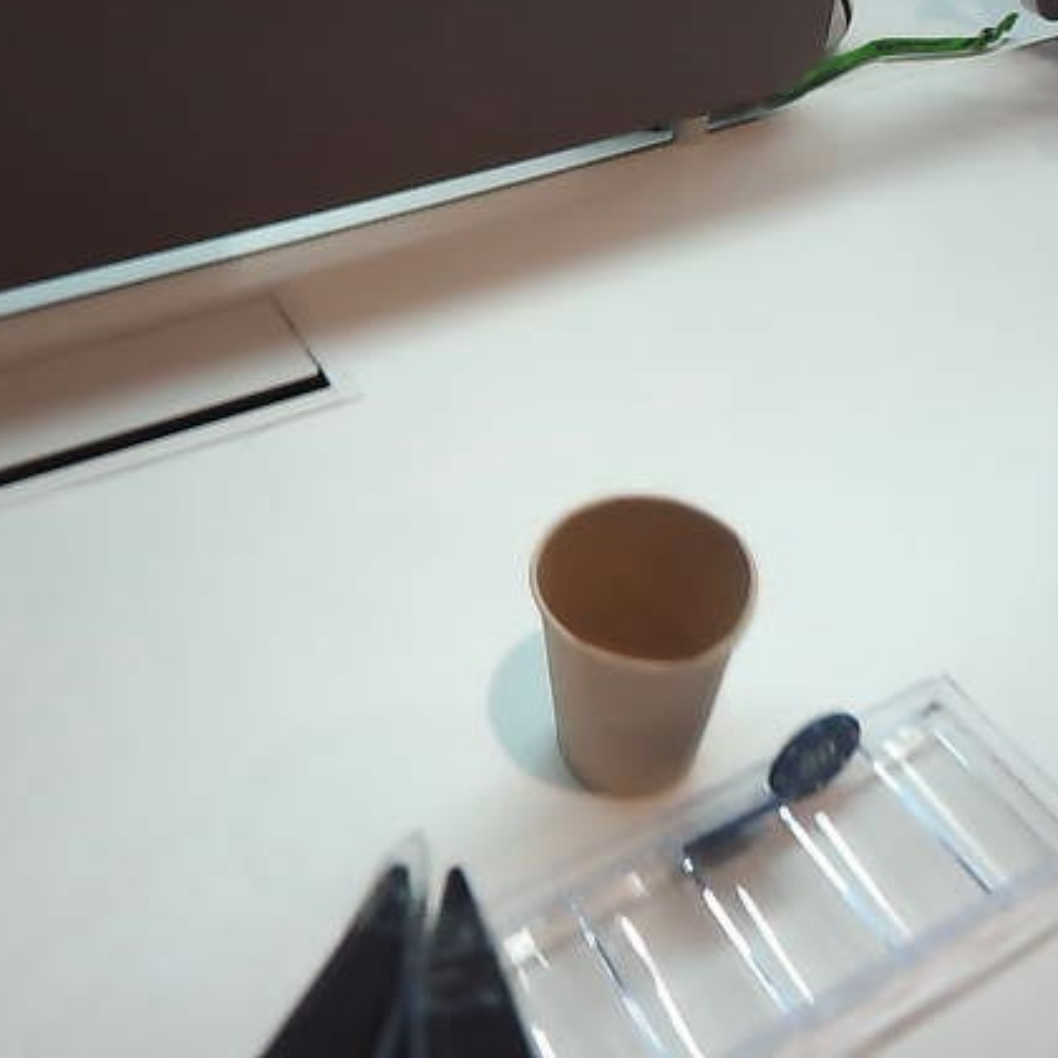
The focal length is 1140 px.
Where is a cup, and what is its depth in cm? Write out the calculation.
Pixel: (643, 580)
Opposite edges: (629, 497), (677, 778)
Size in the image = √((677 − 629)² + (778 − 497)²) = 285 px
Physical size ≈ 10.1 cm
Depth = focal length × physical size / size in the image = 1140 × 10.1 / 285 = 40.4 cm
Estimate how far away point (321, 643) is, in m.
0.461
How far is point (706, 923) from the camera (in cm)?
37.4
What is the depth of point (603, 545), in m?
0.403
